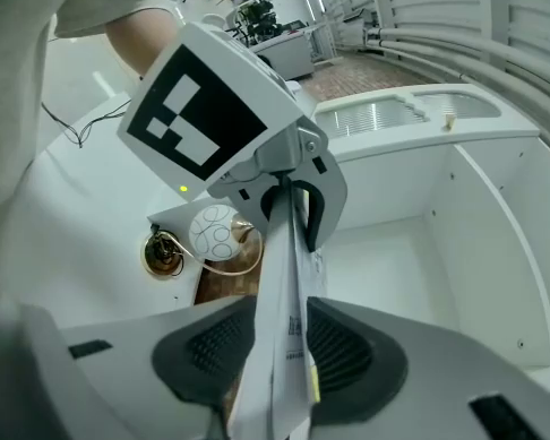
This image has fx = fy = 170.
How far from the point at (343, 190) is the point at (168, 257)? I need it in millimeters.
575 mm
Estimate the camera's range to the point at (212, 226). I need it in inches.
13.1 in
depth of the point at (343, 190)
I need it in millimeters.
134 mm
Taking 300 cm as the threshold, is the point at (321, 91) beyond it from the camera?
Nope
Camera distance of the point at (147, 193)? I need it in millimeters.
504 mm
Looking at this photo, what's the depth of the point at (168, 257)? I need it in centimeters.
51.0 cm
